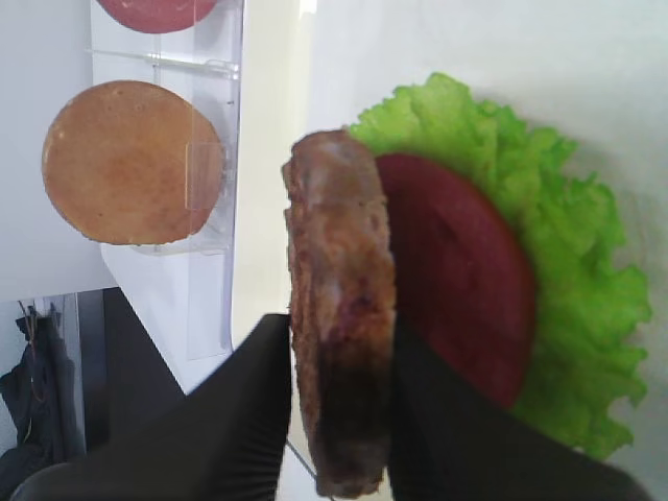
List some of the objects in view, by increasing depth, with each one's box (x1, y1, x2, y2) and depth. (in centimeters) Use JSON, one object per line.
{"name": "green lettuce leaf", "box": [350, 74, 651, 458], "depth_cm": 11.0}
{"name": "red tomato slice", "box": [377, 154, 535, 408], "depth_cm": 12.8}
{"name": "clear plastic holder", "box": [89, 0, 243, 360], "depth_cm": 34.2}
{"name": "black cloth", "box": [0, 318, 65, 500], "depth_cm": 124.5}

